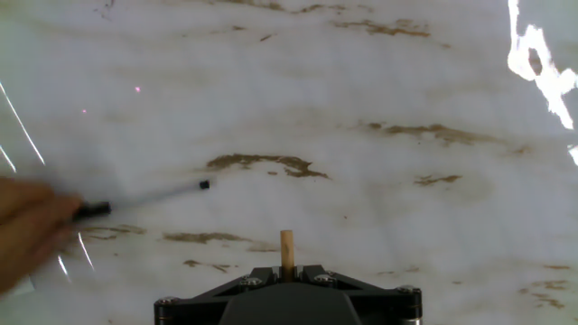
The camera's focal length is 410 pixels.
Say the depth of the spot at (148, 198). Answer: 0.359 metres or so.
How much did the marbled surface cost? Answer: The photo can't show what the surface cost.
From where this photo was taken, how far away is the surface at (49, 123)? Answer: Maybe 0.344 metres.
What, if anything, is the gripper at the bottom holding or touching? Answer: A thin, light-brown stick
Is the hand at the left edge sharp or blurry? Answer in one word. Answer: Blurry
